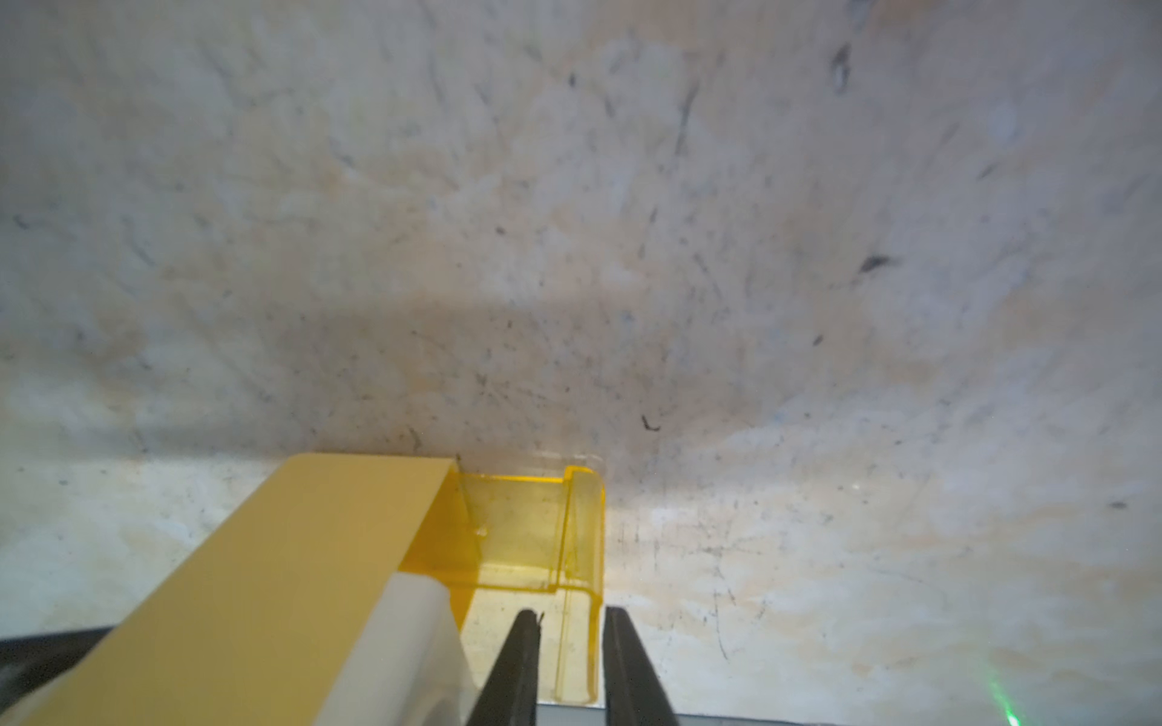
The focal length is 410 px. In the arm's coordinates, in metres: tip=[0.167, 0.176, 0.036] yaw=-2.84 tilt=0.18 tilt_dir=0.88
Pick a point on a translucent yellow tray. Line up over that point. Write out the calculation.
Translucent yellow tray: at (510, 540)
Where the gripper would land: (585, 549)
Gap right in the image ≈ -0.022 m
Gap up in the image ≈ -0.006 m (as if seen from straight overhead; perspective puts the point's pixel above the landing spot)
Image right, in the arm's axes = (cos(yaw), sin(yaw)) = (cos(-2.84), sin(-2.84)) = (-0.955, -0.297)
Image up, in the arm's axes = (-sin(yaw), cos(yaw)) = (0.297, -0.955)
Move = gap right × image right + gap up × image up = -0.022 × (-0.955, -0.297) + (-0.006) × (0.297, -0.955) = (0.019, 0.012) m
New position = tip + move = (0.167, 0.176) + (0.019, 0.012) = (0.186, 0.188) m
Distance to move = √(0.019² + 0.012²) = 0.022 m
Lined up before moving (within 0.02 m)? 0.022 ≥ 0.02, so no
